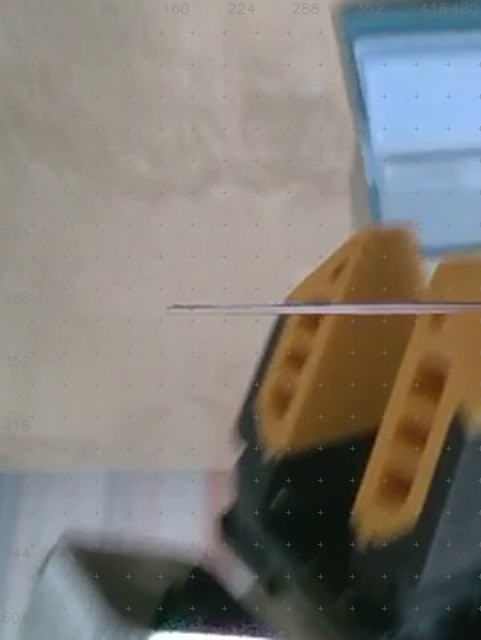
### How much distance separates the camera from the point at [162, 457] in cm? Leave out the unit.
83.2

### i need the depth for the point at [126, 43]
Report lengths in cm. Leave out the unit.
32.0

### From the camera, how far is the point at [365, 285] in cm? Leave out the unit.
21.8

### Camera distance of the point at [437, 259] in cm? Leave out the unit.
44.3

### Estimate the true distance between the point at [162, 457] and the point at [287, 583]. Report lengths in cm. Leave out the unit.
61.7

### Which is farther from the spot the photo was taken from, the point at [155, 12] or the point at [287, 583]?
point at [155, 12]

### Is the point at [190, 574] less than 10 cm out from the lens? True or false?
False

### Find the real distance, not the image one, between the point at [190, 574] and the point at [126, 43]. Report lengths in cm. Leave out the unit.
20.0

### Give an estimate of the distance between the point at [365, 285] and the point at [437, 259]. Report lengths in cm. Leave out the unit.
23.7

